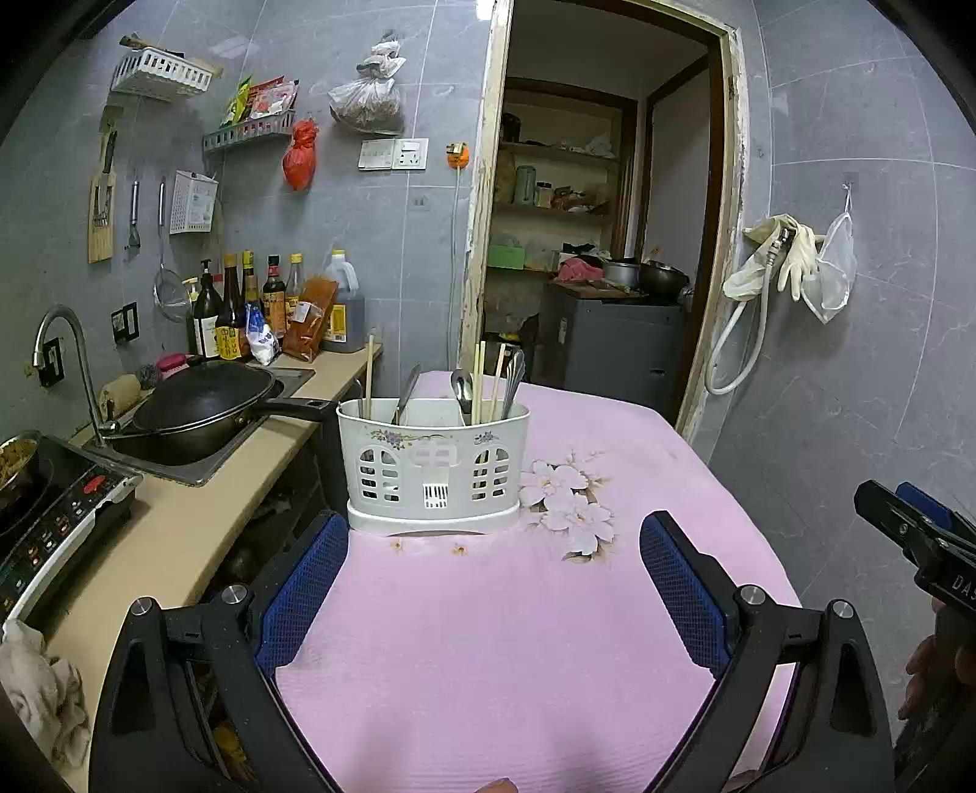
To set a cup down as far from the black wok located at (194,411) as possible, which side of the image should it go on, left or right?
right

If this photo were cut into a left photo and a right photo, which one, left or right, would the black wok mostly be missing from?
right

